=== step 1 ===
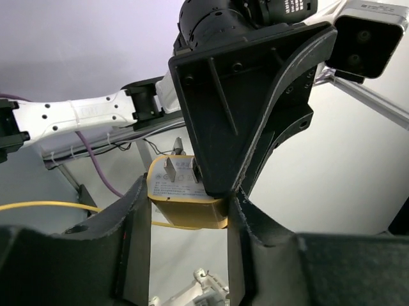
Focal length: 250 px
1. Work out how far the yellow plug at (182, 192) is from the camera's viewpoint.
approximately 12.1 centimeters
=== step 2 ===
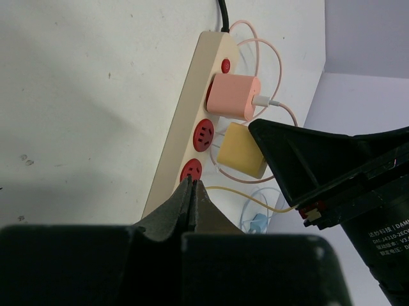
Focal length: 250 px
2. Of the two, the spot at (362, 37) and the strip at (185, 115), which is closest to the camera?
the strip at (185, 115)
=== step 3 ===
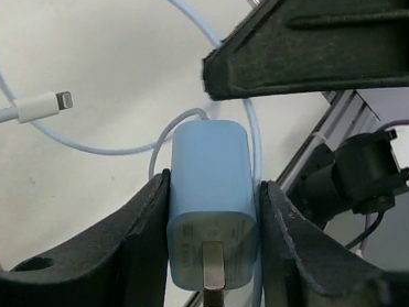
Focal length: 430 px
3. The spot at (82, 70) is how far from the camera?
approximately 46.4 centimeters
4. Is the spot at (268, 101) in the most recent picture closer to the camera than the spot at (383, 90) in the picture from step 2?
yes
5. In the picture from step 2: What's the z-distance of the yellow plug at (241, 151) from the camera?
approximately 22.5 centimeters
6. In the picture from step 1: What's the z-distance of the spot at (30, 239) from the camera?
approximately 4.1 centimeters
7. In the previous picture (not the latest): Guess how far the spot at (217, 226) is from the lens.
approximately 8.0 centimeters
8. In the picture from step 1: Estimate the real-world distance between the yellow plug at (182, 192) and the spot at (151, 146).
approximately 69.2 centimeters
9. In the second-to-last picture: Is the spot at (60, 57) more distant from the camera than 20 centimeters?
no
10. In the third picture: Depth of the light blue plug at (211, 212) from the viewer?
approximately 12.5 centimeters
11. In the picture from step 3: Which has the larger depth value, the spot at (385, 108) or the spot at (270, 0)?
the spot at (385, 108)
